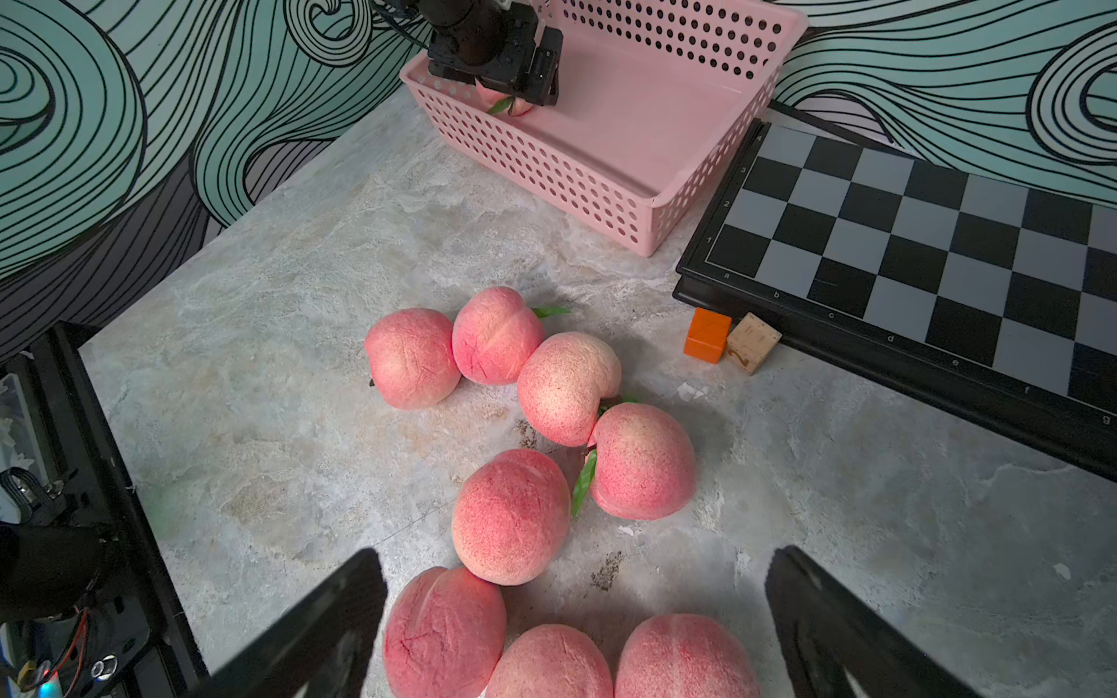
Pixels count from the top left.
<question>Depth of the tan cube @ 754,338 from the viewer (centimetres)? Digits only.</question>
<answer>30.3</answer>
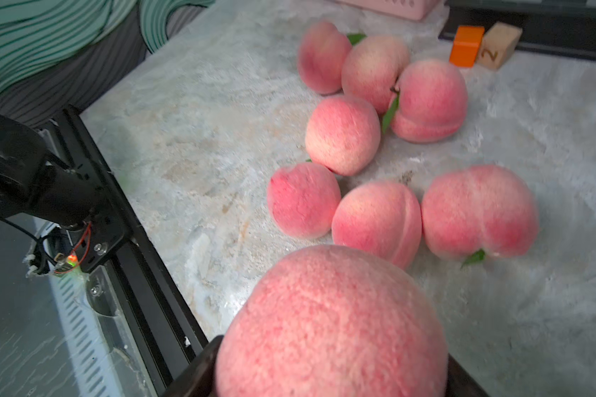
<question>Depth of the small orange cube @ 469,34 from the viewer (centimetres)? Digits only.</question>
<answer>28.3</answer>
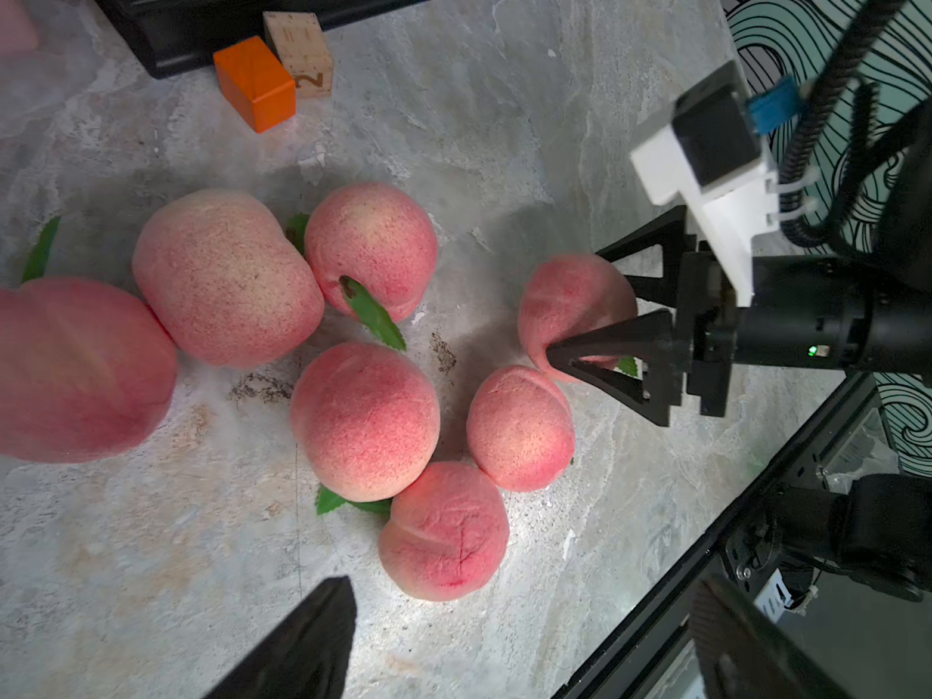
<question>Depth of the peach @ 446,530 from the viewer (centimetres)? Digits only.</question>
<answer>21.3</answer>
